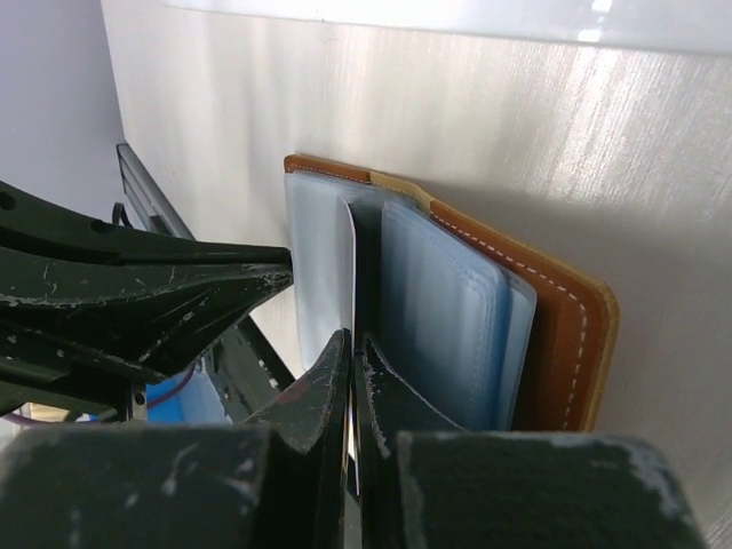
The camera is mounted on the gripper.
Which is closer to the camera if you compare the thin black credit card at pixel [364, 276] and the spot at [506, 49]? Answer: the spot at [506, 49]
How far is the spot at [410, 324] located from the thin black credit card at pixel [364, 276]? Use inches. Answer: approximately 1.0 inches
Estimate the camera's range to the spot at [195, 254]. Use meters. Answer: approximately 0.187 meters
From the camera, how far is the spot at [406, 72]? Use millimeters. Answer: approximately 125 millimeters
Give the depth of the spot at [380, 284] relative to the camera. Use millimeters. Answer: approximately 147 millimeters
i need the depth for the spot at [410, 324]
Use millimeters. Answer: approximately 133 millimeters
